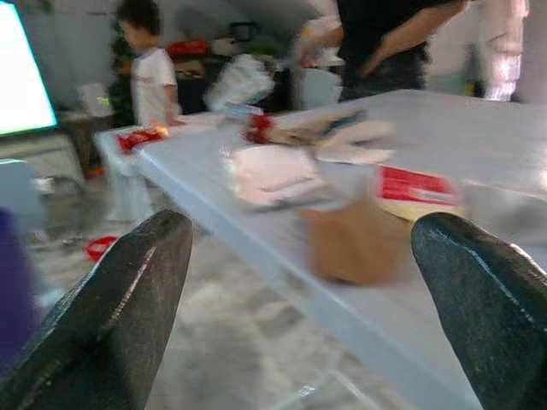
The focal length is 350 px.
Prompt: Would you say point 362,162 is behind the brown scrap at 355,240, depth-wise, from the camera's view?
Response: yes

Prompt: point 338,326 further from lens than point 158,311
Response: yes

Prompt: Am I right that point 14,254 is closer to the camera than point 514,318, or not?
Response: no

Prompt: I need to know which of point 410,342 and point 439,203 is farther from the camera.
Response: point 439,203

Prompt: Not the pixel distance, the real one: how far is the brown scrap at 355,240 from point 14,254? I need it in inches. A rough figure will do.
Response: about 27 in

